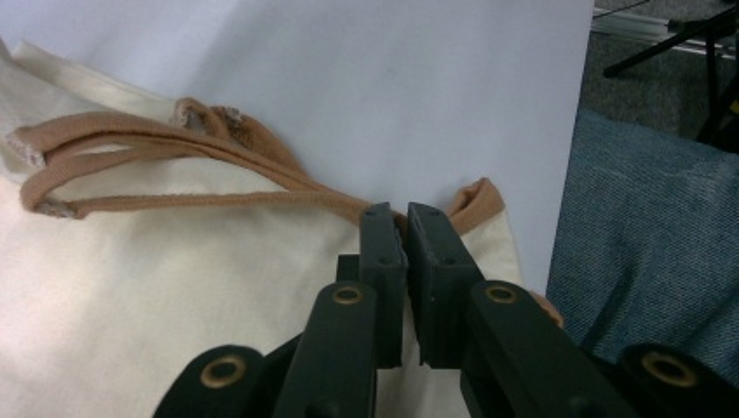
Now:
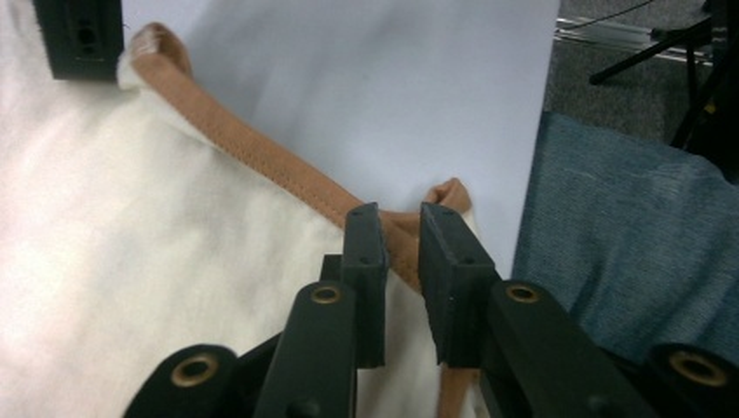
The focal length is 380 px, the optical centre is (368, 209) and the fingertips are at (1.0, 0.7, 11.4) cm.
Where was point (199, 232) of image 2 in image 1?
[215, 238]
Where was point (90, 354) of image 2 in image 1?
[101, 367]
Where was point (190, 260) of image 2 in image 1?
[206, 267]
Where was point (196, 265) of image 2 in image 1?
[212, 273]
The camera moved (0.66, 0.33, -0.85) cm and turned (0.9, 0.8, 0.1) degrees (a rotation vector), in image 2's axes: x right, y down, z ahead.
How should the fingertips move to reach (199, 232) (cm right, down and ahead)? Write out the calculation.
Same point in image 1: (215, 238)
Lens distortion: small
With the camera's turn undone = (215, 238) rotated by (-0.9, -0.8, -0.1) degrees = (209, 244)
Parallax in y = 244 - 232 = 12 px
Pixels from centre = 244 - 209 = 35 px
Depth = (focal length × move down - pixels from centre × move ahead) / parallax = (380 × 0.33 - 35 × (-0.85)) / 12 = (125.4 - (-29.75)) / 12 = 155.15 / 12 = 12.9 cm
Right of the camera = (x - centre x) × depth / focal length = (199 - 368) × 12.9 / 380 = -5.7 cm
Down from the camera = (y - centre y) × depth / focal length = (232 - 209) × 12.9 / 380 = 0.8 cm
From the fingertips = (right, down, depth) - fingertips = (-5.7, 0.8, 12.9) - (1.0, 0.7, 11.4) = (-6.7, 0.1, 1.5) cm
Is that point where the fingertips would close? no
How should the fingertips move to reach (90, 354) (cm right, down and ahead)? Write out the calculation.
Same point in image 1: (101, 367)
Lens distortion: small
With the camera's turn undone = (101, 367) rotated by (-0.9, -0.8, -0.1) degrees = (91, 376)
Parallax in y = 376 - 354 = 22 px
Pixels from centre = 376 - 209 = 167 px
Depth = (focal length × move down - pixels from centre × move ahead) / parallax = (380 × 0.33 - 167 × (-0.85)) / 22 = (125.4 - (-141.95)) / 22 = 267.35 / 22 = 12.2 cm
Right of the camera ≈ -9.1 cm
Down from the camera ≈ 4.7 cm
From the fingertips = (right, down, depth) - fingertips = (-9.1, 4.7, 12.2) - (1.0, 0.7, 11.4) = (-10.1, 4.0, 0.8) cm
Is that point where the fingertips would close? no
